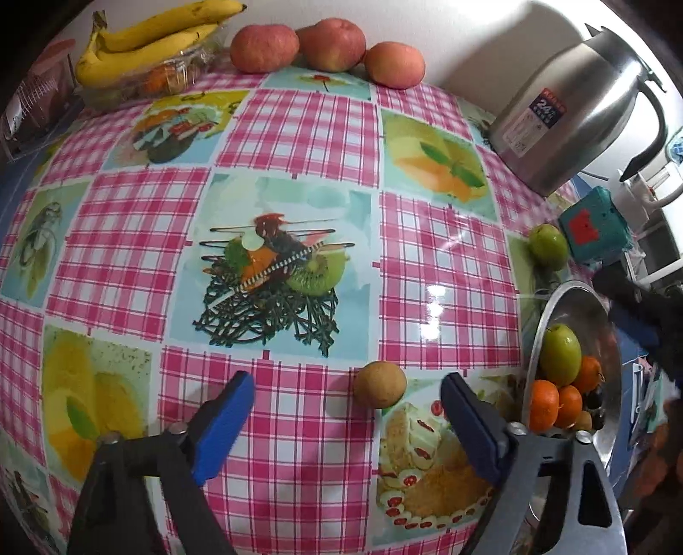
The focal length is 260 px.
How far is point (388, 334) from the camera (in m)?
0.153
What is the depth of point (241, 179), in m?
0.157
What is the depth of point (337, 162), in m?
0.178
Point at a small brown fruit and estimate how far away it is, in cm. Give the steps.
Position in the image: (379, 384)
Endpoints: (373, 409), (385, 361)
Size in pixels = √((385 - 373)² + (409 - 361)²) = 49 px
True size ≈ 2.5 cm
Depth = focal length · true size / size in pixels = 260 · 2.5 / 49 = 13.3 cm
